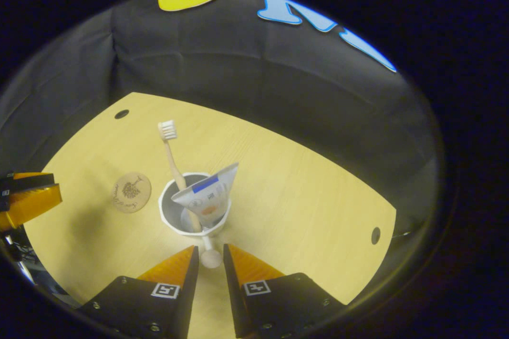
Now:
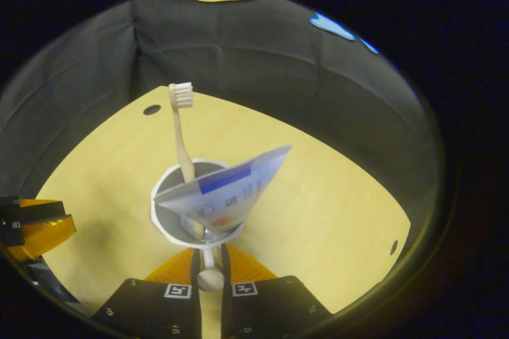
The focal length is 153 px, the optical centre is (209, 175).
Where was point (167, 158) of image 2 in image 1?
[129, 153]
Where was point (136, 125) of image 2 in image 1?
[112, 127]
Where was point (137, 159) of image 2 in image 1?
[107, 155]
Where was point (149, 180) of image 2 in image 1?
[114, 170]
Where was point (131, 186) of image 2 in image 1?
[102, 176]
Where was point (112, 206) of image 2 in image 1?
[88, 192]
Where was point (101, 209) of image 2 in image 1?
[80, 196]
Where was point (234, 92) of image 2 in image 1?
[195, 94]
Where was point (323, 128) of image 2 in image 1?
[275, 119]
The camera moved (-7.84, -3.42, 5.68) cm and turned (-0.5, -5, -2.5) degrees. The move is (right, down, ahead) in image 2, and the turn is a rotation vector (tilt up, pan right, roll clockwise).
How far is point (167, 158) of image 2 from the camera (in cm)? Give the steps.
In image 1: (129, 153)
Lens distortion: too large to triangulate
Estimated depth ≈ 28.5 cm
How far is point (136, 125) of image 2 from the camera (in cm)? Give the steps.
In image 1: (112, 127)
Lens distortion: too large to triangulate
Estimated depth ≈ 35.2 cm
